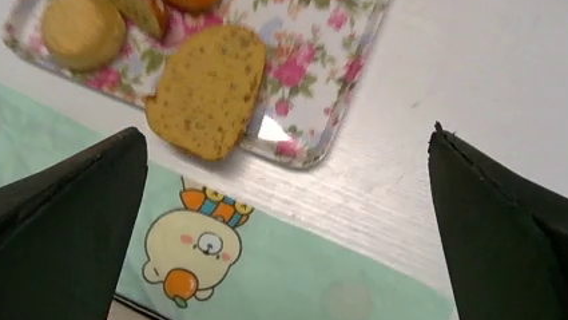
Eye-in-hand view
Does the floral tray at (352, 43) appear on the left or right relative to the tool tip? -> right
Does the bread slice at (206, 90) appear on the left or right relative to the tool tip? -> left
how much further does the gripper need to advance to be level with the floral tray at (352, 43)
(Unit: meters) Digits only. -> 0.224
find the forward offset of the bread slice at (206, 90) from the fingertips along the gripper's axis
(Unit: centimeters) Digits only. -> 16.6
